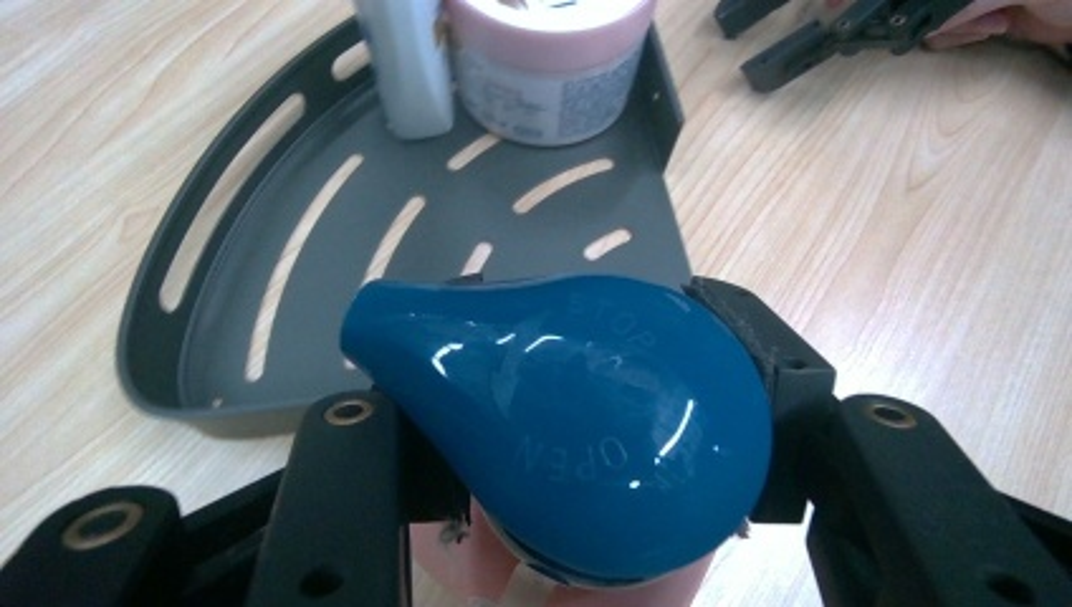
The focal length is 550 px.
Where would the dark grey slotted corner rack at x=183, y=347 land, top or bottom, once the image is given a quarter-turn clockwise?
top
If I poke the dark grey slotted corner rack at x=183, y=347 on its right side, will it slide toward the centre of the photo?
no
